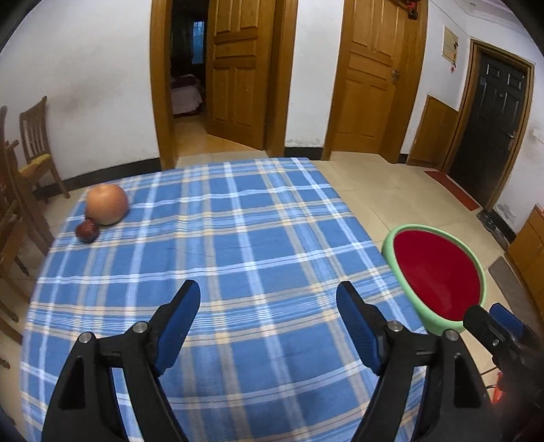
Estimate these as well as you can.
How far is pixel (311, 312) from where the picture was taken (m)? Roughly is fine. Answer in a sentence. It's roughly 0.21m from the lens.
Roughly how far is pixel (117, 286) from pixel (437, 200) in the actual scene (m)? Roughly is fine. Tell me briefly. 2.22m or so.
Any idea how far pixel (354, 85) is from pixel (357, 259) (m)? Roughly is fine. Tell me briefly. Roughly 1.95m in a straight line.
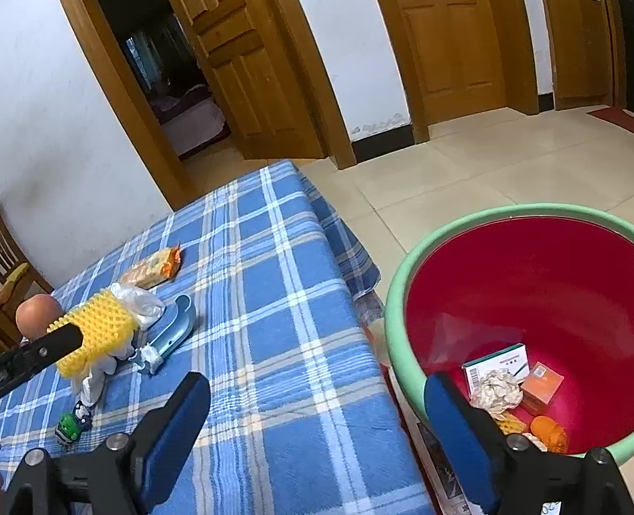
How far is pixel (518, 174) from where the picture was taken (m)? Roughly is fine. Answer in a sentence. It's roughly 1.20m from the lens.
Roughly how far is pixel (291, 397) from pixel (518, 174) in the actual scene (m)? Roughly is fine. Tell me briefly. 1.43m or so.
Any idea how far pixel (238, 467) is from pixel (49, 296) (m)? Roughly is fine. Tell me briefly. Roughly 0.40m in a straight line.
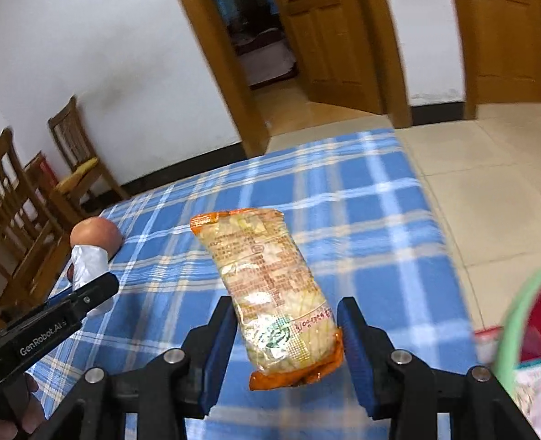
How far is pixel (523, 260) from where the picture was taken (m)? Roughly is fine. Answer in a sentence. It's roughly 0.61m from the lens.
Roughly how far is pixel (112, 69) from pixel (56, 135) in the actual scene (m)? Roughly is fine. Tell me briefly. 0.72m or so.
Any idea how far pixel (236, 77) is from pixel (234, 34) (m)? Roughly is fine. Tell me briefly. Roughly 2.47m in a straight line.
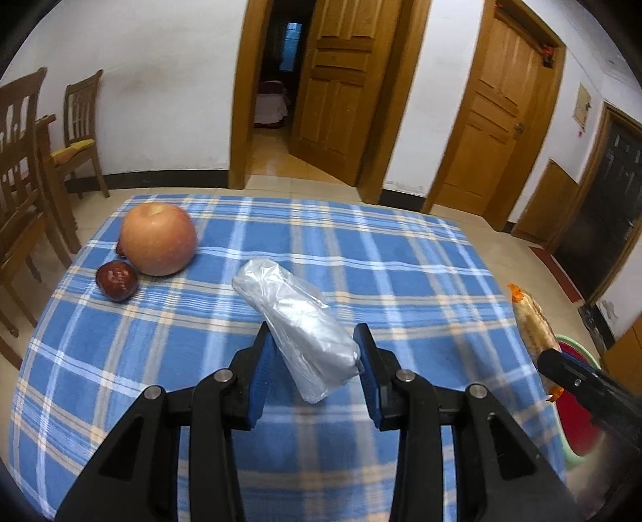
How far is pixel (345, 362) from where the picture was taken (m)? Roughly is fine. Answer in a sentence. It's roughly 0.10m from the lens.
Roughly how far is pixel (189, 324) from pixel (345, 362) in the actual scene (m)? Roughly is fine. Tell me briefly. 0.14m or so.
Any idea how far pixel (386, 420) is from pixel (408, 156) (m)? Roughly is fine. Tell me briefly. Roughly 1.61m in a straight line.
